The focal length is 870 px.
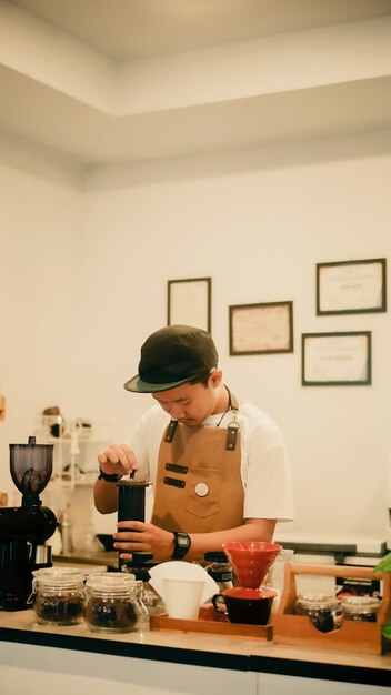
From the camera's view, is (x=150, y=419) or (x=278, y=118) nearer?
(x=150, y=419)

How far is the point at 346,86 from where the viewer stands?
4.26 m

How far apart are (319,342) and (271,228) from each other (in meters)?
0.74

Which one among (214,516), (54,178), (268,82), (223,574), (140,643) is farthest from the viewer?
(54,178)

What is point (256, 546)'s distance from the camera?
7.29ft

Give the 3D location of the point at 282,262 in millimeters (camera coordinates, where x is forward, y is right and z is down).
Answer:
(4992, 500, -487)

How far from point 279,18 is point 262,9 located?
0.43 ft

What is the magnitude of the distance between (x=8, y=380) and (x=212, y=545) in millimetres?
2398

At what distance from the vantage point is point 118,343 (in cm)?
540

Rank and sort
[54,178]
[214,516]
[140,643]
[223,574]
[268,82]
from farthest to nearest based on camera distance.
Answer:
[54,178] → [268,82] → [214,516] → [223,574] → [140,643]

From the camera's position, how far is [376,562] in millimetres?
4125

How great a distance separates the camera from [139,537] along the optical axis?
2.50 metres

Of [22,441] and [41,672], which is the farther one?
[22,441]

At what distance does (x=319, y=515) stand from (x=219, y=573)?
2.38 meters

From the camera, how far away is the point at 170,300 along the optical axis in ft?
17.3

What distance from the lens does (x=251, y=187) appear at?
5121 millimetres

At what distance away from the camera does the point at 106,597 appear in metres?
2.17

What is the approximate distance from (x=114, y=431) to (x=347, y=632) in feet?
11.3

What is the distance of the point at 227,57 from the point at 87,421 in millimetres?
2263

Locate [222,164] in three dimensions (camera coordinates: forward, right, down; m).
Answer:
(5.22, 0.16, -1.10)

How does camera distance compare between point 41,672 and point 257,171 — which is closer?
point 41,672

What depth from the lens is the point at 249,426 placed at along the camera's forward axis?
3191 millimetres

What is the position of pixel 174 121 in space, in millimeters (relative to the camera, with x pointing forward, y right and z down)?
(4773, -113, -1239)
